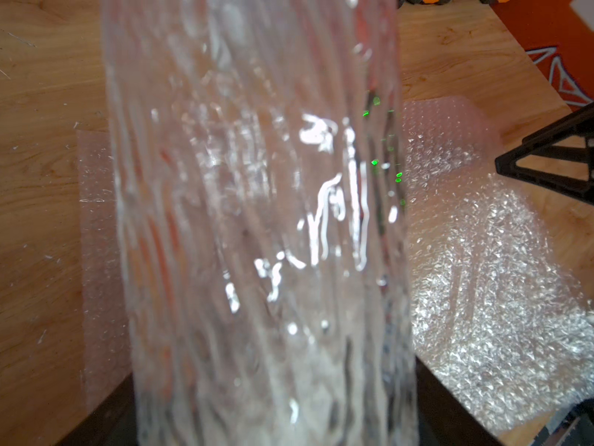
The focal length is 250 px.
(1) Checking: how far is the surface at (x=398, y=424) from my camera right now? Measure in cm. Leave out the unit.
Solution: 6.3
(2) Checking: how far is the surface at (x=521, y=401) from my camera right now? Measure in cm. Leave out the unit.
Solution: 24.5
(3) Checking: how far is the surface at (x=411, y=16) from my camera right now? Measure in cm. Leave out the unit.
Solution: 39.6
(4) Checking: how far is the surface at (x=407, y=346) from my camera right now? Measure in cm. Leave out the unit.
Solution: 22.2
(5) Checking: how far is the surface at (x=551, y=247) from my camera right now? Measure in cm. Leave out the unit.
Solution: 31.5
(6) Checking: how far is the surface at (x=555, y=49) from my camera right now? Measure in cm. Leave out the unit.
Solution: 47.2
